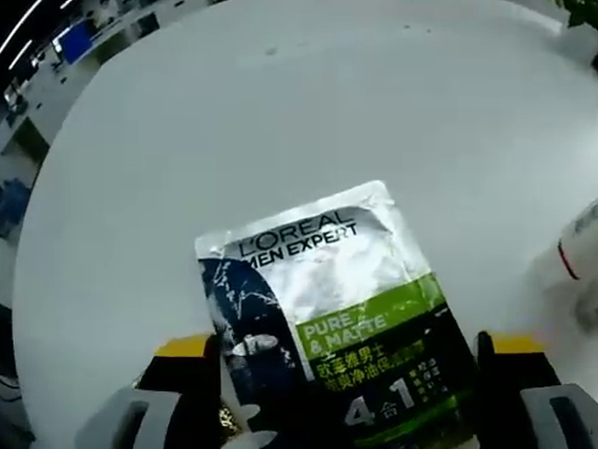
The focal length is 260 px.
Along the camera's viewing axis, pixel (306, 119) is 18.7cm out.
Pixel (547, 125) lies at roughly 15.7cm from the camera.
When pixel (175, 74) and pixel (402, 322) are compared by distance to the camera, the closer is pixel (402, 322).
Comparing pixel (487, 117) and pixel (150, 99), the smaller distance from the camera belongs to pixel (487, 117).
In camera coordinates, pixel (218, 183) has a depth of 17.1cm.
